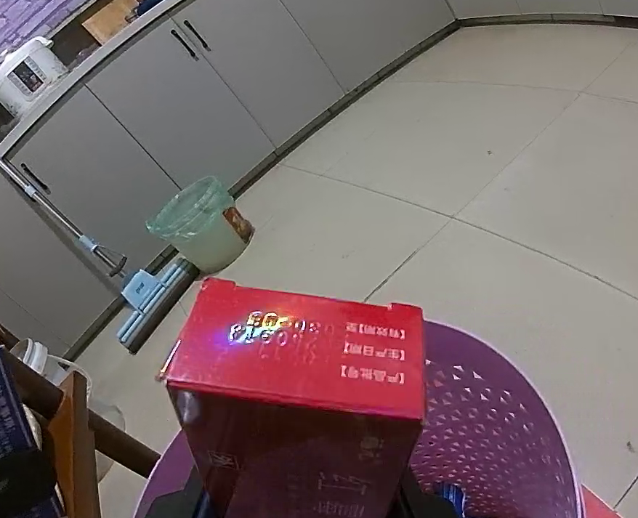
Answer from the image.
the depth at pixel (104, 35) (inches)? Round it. 67 inches
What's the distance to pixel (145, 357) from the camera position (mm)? 1209 millimetres
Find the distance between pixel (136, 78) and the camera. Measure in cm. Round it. 136 centimetres
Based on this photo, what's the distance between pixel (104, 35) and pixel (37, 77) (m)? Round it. 0.55 metres
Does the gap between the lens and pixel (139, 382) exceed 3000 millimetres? Nope
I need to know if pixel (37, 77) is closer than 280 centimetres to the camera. Yep
